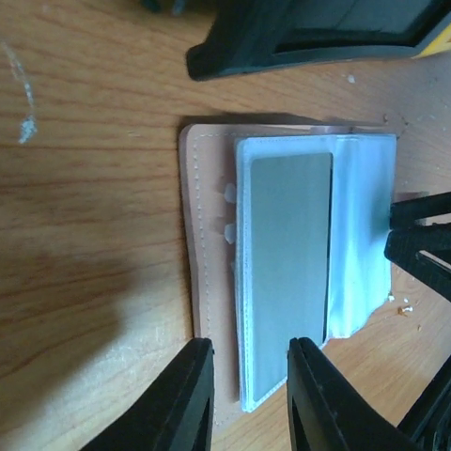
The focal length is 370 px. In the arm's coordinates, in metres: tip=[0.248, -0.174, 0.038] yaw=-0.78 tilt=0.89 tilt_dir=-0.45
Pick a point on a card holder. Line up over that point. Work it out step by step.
Card holder: pixel (313, 272)
Going straight down, the gripper lands at: (176, 328)
Gap right in the image ≈ 0.060 m
Gap up in the image ≈ 0.006 m
Image right, in the arm's axes = (cos(yaw), sin(yaw)) = (cos(-0.78), sin(-0.78)) = (0.711, -0.703)
Image up, in the arm's axes = (-sin(yaw), cos(yaw)) = (0.703, 0.711)
Move = gap right × image right + gap up × image up = 0.060 × (0.711, -0.703) + 0.006 × (0.703, 0.711) = (0.047, -0.038) m
New position = tip + move = (0.248, -0.174) + (0.047, -0.038) = (0.295, -0.212) m
Length of the move = √(0.047² + (-0.038)²) = 0.060 m
Already lined up (within 0.02 m)? 0.060 ≥ 0.02, so no
